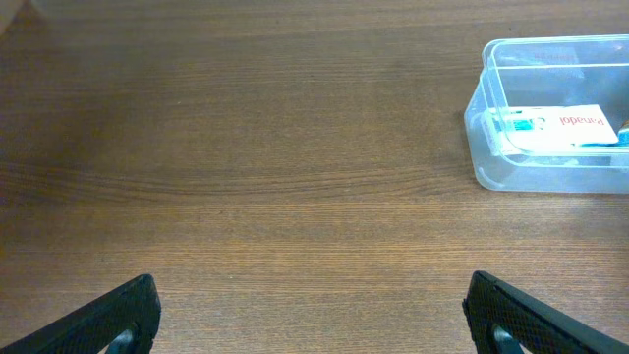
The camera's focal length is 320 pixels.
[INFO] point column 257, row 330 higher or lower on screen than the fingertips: lower
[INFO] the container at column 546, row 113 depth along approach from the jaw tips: 273 mm
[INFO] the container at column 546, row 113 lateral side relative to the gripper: right
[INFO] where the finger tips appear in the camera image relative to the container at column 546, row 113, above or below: below
